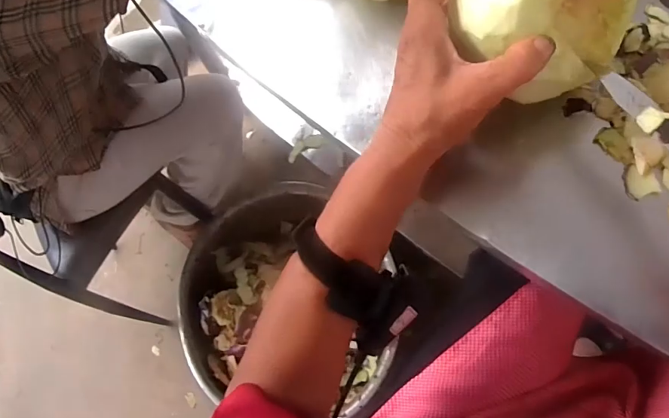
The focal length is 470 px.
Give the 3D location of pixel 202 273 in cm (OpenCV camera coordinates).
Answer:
(-35.4, 16.3, 117.2)

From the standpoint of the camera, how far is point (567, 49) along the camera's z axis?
10.10 inches

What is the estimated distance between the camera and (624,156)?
27.3cm

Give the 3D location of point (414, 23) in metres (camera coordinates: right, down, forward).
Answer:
(0.044, -0.113, 0.266)

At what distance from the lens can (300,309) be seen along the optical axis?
0.29m

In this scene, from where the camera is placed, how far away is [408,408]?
0.41m

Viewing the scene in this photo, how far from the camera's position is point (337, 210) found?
293 mm

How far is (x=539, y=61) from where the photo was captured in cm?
23.0

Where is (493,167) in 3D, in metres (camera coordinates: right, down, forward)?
(0.131, -0.035, 0.367)

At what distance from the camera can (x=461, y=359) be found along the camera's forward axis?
0.40 meters

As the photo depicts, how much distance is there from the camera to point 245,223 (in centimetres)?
109.1

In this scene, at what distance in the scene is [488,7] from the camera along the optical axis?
9.53 inches
